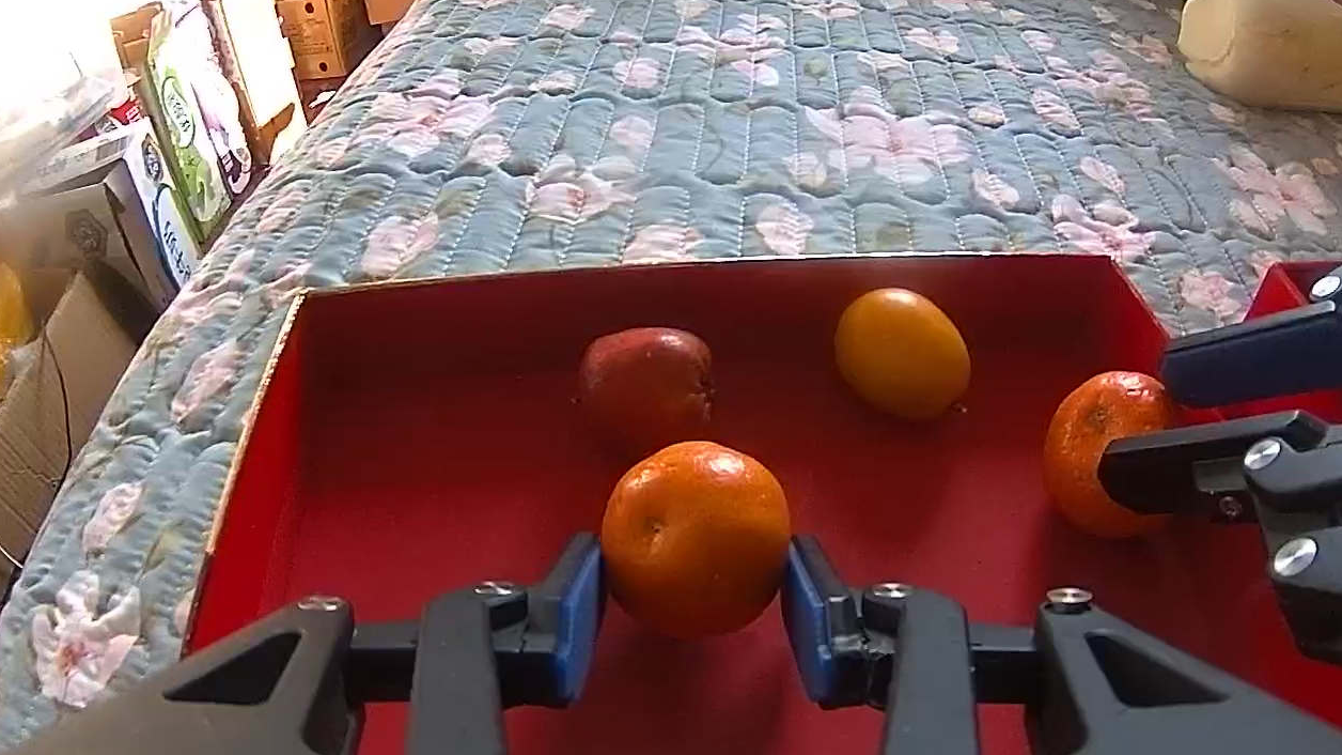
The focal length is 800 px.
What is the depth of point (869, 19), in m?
0.415
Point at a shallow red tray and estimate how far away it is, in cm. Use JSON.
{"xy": [439, 445], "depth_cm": 20.1}
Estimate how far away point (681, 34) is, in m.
0.392
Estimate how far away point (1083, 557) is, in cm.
18.1
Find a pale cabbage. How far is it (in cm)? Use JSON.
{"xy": [1294, 55], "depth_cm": 33.7}
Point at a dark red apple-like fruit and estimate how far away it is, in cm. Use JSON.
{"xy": [648, 381], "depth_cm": 19.0}
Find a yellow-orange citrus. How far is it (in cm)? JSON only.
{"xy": [904, 354], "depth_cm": 20.1}
